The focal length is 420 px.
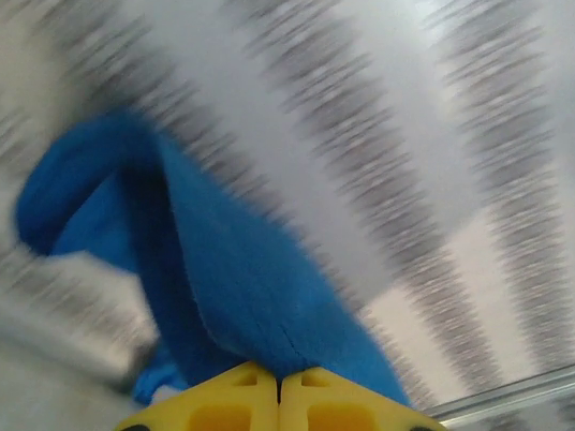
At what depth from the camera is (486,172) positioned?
46.5 cm

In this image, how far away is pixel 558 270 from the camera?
610 mm

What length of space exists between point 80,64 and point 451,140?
0.345 meters

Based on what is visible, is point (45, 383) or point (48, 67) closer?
point (48, 67)

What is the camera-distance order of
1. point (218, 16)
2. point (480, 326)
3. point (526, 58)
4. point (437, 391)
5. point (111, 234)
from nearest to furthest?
point (218, 16) → point (526, 58) → point (111, 234) → point (480, 326) → point (437, 391)

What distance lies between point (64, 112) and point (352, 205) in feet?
0.974

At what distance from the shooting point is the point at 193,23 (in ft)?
1.053

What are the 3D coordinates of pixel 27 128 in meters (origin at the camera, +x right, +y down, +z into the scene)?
(-0.225, -0.076, 0.358)

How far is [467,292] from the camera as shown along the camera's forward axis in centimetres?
61.9

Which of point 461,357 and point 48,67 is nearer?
point 48,67

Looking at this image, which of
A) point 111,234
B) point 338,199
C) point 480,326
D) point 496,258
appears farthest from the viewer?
point 480,326

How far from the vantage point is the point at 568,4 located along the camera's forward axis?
0.351 m

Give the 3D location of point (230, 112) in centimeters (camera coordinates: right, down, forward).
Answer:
(-5.1, -9.2, 37.5)

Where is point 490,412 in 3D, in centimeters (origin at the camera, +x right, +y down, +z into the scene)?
(41.3, 40.0, 84.9)

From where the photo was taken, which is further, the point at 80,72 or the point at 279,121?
the point at 279,121

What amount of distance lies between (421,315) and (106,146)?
1.679ft

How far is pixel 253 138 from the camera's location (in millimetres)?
398

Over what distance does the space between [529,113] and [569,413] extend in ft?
2.194

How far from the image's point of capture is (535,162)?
18.34 inches

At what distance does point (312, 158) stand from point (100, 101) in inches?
7.85

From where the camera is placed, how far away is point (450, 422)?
0.874m

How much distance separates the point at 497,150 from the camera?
447mm

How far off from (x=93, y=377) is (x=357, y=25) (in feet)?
1.840
